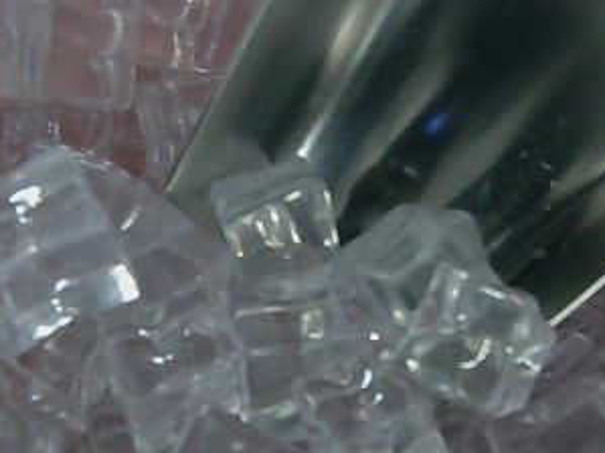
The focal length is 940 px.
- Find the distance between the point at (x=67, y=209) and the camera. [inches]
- Roughly 6.9 inches.
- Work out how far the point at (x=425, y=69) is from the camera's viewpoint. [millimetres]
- It's about 197 millimetres away.
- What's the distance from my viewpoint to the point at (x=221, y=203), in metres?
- Its depth is about 0.186 metres.
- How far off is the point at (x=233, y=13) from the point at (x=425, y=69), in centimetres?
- 5.7 centimetres
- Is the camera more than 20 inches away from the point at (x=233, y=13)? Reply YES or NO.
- NO
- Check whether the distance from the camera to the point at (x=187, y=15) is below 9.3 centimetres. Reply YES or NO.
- NO
